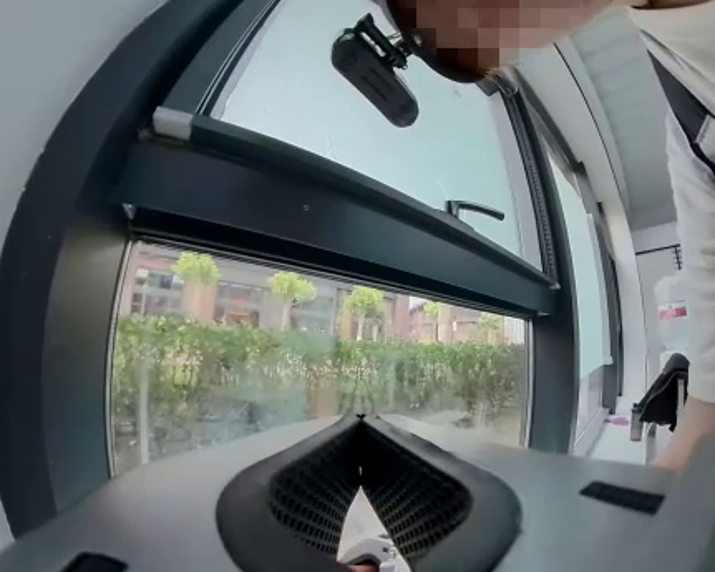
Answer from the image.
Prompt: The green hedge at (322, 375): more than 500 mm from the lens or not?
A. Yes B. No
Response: B

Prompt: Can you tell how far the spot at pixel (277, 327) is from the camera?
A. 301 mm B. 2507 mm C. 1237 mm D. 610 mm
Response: A

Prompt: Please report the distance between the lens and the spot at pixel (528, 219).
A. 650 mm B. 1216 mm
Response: A

